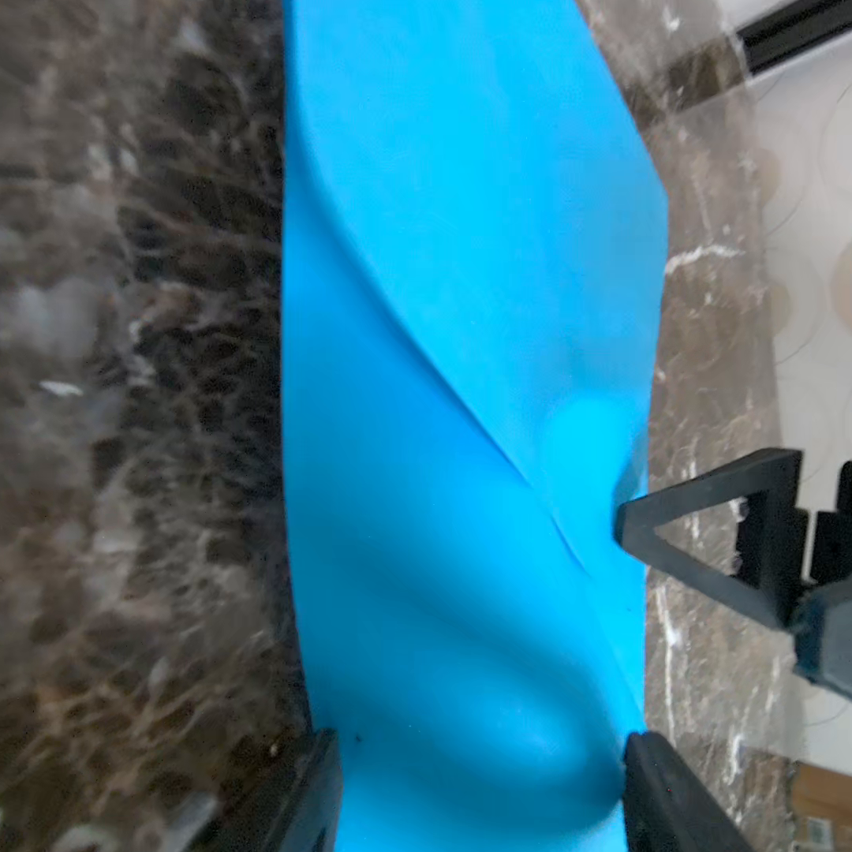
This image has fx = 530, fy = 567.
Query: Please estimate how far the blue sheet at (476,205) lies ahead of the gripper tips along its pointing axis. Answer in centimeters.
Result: Close to 7.8 cm.
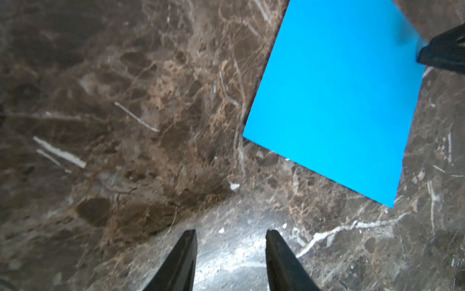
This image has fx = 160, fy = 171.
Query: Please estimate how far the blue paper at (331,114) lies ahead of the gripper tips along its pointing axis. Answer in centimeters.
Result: Close to 8.3 cm.
